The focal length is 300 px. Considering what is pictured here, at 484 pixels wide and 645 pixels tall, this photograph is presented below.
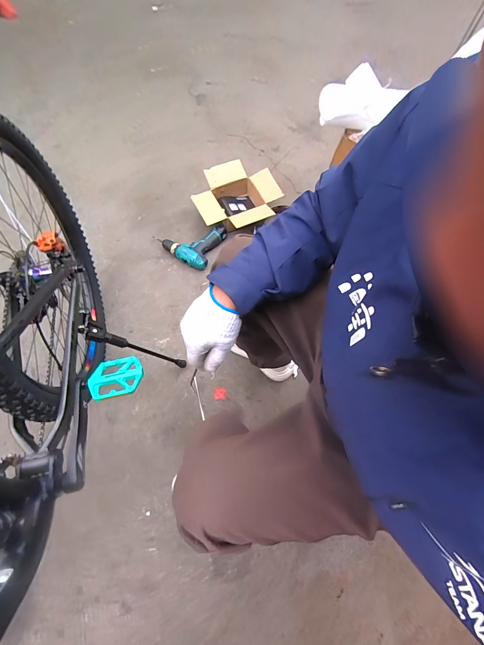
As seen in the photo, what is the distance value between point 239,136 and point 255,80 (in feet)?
1.017

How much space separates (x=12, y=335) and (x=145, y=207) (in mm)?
864

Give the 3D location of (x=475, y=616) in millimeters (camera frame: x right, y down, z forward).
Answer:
(146, 184, 186)

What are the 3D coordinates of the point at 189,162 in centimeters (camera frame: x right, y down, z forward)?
(-21.5, -65.8, 122.8)

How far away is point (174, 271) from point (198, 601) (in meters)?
0.936

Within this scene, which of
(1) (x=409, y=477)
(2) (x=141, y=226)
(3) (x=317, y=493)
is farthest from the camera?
(2) (x=141, y=226)

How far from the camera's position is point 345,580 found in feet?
2.442

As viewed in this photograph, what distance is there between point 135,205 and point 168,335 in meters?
0.586

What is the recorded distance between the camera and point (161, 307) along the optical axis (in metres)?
1.030

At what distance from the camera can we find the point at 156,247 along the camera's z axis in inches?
43.36

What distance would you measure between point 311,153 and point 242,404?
1063 millimetres

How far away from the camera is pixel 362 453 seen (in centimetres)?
26.4

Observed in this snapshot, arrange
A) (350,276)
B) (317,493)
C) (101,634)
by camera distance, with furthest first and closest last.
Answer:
(101,634), (317,493), (350,276)

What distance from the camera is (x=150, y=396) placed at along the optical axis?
2.941 ft

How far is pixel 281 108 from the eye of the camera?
1319 mm

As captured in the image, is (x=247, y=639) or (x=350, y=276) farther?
(x=247, y=639)

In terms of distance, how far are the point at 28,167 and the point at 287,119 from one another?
1064mm

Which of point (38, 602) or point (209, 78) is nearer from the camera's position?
point (38, 602)

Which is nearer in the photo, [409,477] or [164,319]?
[409,477]

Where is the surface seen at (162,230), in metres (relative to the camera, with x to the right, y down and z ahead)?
(-0.307, -0.355, 1.146)

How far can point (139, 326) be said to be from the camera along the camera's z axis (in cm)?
100.3

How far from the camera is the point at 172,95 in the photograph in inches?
53.65

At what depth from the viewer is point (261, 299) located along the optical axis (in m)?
0.446
